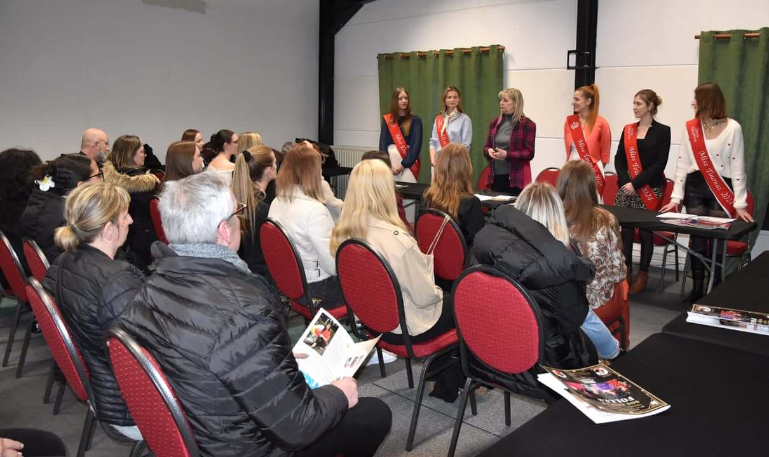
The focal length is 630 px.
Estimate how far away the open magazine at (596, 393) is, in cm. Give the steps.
Endpoints: (538, 374), (670, 407)
True span ~ 32.3 cm
Apparent span = sqrt((670 - 538)**2 + (407 - 374)**2) = 136 px
Distance from the camera = focal length * true span / apparent span = 630 * 32.3 / 136 = 149.6 cm
